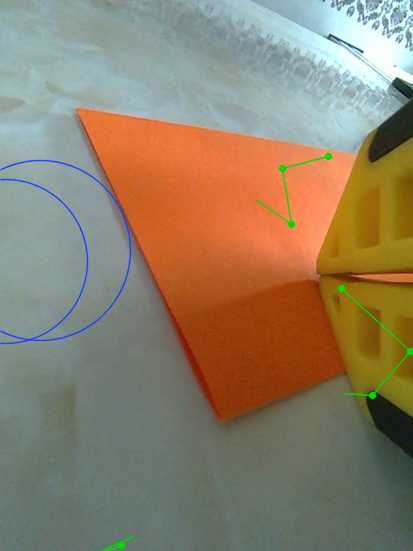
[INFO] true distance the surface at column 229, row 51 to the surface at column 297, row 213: 17.9 cm
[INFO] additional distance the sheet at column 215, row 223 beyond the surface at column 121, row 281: 2.4 cm
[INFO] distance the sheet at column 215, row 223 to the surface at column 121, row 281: 3.4 cm
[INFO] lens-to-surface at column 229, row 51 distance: 22.9 cm
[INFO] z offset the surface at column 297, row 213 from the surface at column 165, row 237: 3.2 cm
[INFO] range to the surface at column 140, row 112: 11.8 cm
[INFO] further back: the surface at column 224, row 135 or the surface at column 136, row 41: the surface at column 136, row 41
